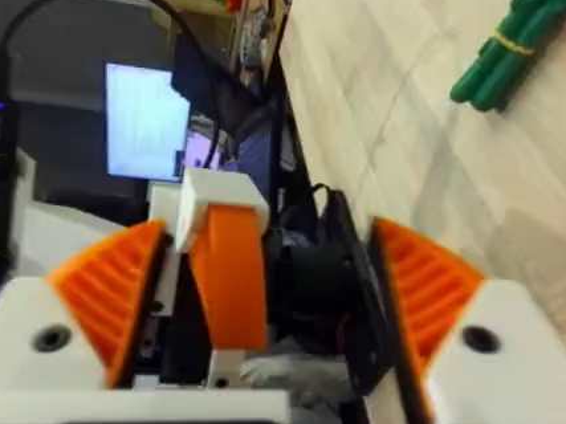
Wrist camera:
Give me the depth of pixel x=332, y=390. Use centimeters.
Answer: Roughly 138.3 centimeters
Depth to pixel x=435, y=174, please. Use centimeters.
Answer: Roughly 35.0 centimeters
Depth check: which is nearer the camera, the green bundled vegetable or pixel x=133, y=167? Don't guess: give None if it isn't shown.
Answer: The green bundled vegetable
